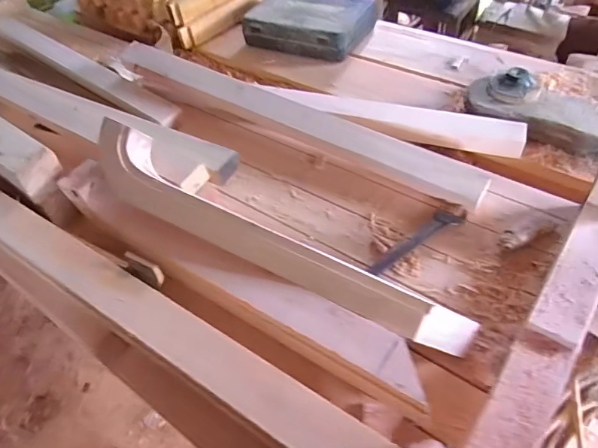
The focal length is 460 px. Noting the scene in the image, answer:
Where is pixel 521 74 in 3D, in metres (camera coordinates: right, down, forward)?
(0.396, -0.265, 0.821)

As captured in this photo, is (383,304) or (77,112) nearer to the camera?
(383,304)

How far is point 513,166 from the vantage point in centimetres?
81.3

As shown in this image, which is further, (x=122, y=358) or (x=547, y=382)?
(x=122, y=358)

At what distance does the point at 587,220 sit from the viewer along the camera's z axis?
62.5 cm

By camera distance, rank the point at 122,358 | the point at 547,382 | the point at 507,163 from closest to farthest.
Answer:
the point at 547,382 < the point at 122,358 < the point at 507,163

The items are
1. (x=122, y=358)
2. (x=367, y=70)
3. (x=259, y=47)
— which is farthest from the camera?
(x=259, y=47)

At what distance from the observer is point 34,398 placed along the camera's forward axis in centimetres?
158.0

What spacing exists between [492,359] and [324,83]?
2.298ft

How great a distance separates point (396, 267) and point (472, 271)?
0.102 m

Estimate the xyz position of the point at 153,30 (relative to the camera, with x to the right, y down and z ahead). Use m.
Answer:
(-0.385, -0.514, 1.225)

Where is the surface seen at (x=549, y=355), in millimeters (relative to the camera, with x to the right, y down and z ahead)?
(279, 147, 515)

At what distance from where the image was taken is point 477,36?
2.465m

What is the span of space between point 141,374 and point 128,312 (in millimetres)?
79

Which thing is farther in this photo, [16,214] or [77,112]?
[77,112]

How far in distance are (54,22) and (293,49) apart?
891 mm

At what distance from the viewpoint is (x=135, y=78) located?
1.029m

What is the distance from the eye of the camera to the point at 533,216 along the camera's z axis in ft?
2.208

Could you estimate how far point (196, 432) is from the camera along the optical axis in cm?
50.4

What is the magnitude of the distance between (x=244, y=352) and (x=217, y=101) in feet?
1.890

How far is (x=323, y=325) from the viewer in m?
0.527

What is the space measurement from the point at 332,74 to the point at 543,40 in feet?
6.010

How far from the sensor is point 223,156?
77.1 centimetres
